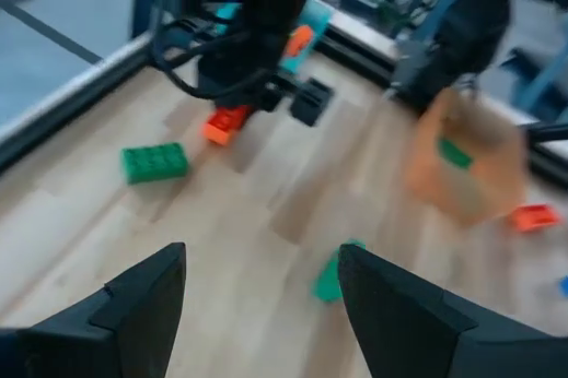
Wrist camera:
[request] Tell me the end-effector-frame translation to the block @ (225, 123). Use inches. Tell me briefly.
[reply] Should be 0.9 inches left, 0.1 inches up and 11.6 inches forward.
